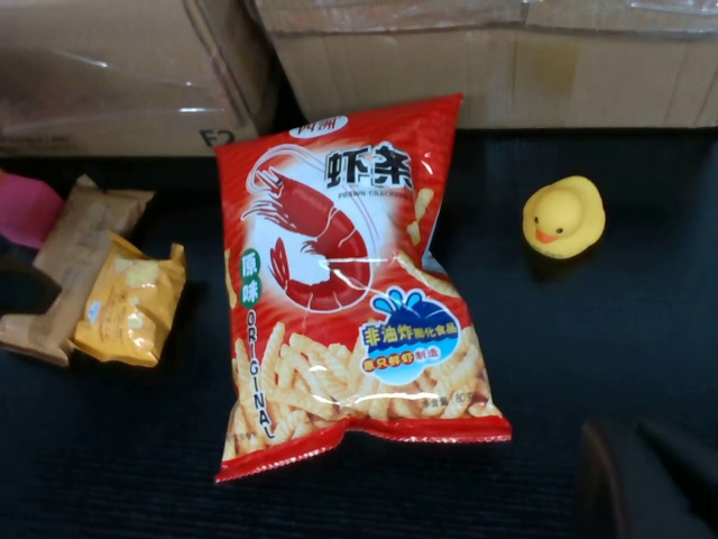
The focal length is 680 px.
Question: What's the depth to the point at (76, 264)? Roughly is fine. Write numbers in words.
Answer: Forty-six centimetres

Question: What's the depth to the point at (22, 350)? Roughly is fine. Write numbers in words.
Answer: Forty-five centimetres

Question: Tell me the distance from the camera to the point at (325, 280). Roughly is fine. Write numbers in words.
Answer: Thirty-six centimetres

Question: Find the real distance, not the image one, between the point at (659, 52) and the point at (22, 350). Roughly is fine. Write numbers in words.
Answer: Forty-three centimetres

